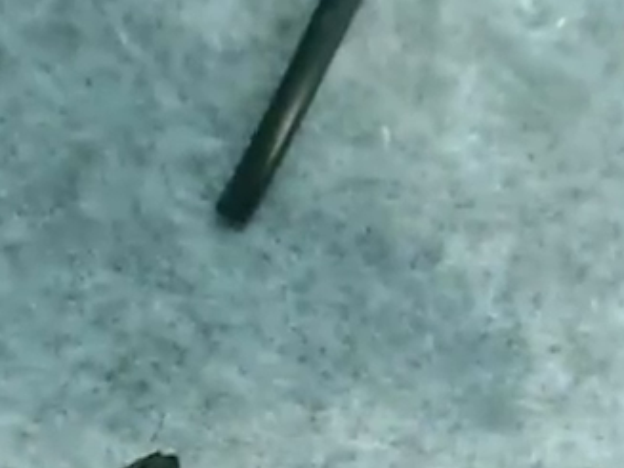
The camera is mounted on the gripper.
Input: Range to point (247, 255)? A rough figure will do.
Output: roughly 13 cm
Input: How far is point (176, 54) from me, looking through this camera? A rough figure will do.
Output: roughly 13 cm
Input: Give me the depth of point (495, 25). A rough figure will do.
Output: roughly 13 cm
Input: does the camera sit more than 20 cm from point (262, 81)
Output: no
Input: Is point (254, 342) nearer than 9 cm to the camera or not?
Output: no
